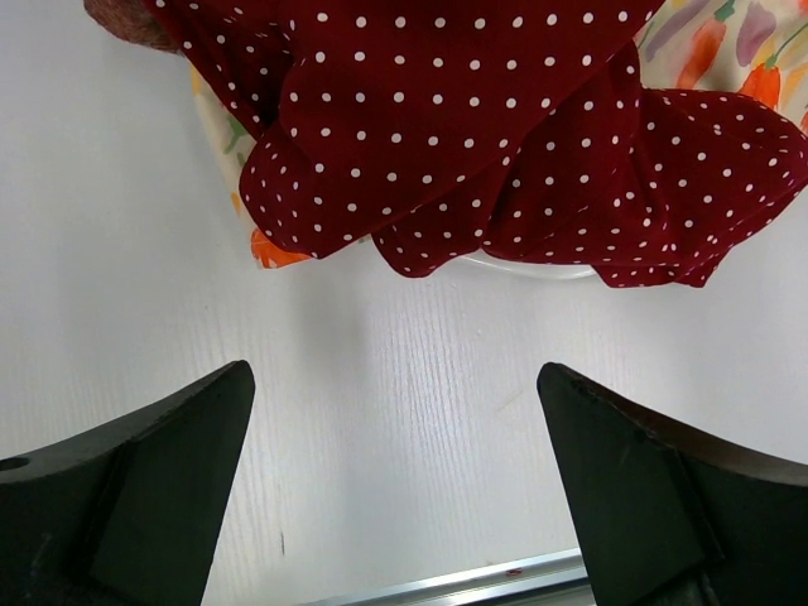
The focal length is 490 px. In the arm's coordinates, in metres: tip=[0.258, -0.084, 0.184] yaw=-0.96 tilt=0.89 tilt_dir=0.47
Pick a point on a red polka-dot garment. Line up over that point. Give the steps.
Red polka-dot garment: at (481, 126)
Where the gripper would land: (355, 339)
Gap right in the picture ≈ 0.025 m
Gap up in the picture ≈ 0.078 m
Picture right, in the arm's axes = (cos(yaw), sin(yaw)) = (cos(-0.96), sin(-0.96)) = (0.574, -0.819)
Picture up, in the arm's axes = (-sin(yaw), cos(yaw)) = (0.819, 0.574)
Move = gap right * picture right + gap up * picture up = 0.025 * (0.574, -0.819) + 0.078 * (0.819, 0.574) = (0.078, 0.024) m
New position = tip + move = (0.258, -0.084) + (0.078, 0.024) = (0.336, -0.060) m
Length of the move = sqrt(0.078^2 + 0.024^2) = 0.082 m
Lined up already (within 0.02 m)? 0.082 >= 0.02, so no
